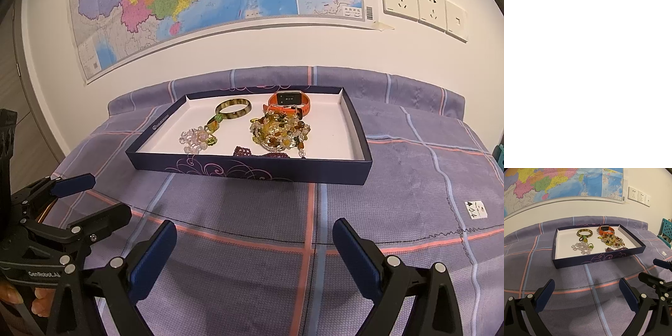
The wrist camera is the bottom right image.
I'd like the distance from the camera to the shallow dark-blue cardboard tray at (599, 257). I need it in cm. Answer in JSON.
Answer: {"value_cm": 19.5}
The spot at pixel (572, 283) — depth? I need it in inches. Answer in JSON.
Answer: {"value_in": 6.2}
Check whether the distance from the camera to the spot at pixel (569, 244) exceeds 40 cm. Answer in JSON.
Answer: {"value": false}
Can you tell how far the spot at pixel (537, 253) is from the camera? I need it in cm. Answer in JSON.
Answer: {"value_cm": 22.0}
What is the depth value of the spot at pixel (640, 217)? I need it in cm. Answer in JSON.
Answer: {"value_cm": 46.5}
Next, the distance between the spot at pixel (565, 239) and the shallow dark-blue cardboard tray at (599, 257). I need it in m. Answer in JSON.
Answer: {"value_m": 0.156}
